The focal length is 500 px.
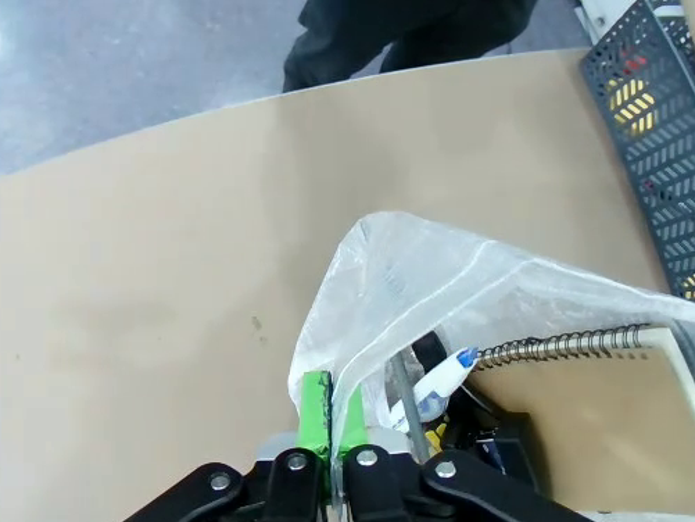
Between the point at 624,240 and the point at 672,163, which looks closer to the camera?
the point at 672,163

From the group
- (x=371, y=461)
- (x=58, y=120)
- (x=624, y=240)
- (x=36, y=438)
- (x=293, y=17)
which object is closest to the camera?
(x=371, y=461)

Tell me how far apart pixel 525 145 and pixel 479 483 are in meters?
0.384

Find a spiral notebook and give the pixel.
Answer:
(605, 418)

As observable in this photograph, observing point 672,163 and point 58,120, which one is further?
point 58,120

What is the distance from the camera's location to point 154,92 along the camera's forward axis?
4.244 ft

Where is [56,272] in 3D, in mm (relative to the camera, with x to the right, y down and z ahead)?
(-222, 8, 340)

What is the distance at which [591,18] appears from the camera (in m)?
1.546

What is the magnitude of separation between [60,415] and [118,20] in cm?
139.6

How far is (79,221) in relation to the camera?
34.9 centimetres

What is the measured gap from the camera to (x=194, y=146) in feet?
1.227

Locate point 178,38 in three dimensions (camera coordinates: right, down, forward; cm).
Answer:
(-50.1, -65.8, 133.1)

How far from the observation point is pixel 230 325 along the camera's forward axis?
0.358 metres

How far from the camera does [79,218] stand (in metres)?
0.349

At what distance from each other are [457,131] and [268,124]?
158 millimetres

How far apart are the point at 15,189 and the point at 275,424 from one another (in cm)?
27.8

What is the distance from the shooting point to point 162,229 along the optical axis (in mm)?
360

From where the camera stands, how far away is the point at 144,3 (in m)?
1.336
